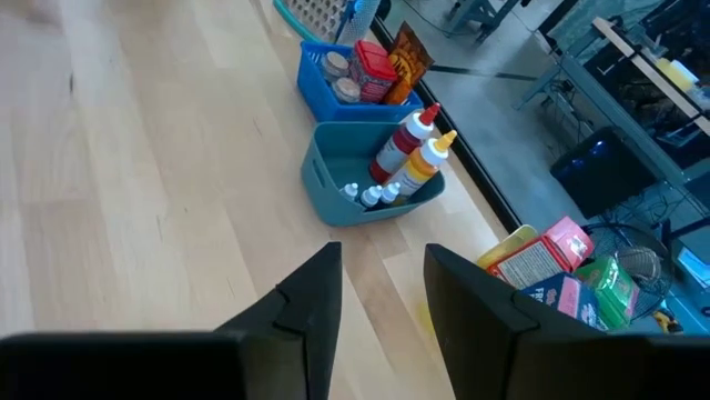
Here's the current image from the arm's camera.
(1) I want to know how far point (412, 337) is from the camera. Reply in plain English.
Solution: Relative to the camera, point (412, 337) sits at a depth of 0.353 metres.
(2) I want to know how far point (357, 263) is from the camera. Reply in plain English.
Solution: Relative to the camera, point (357, 263) sits at a depth of 0.372 metres.
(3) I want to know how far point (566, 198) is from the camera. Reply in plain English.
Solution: Relative to the camera, point (566, 198) sits at a depth of 2.611 metres.
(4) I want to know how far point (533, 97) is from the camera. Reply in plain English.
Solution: Relative to the camera, point (533, 97) sits at a depth of 3.297 metres.
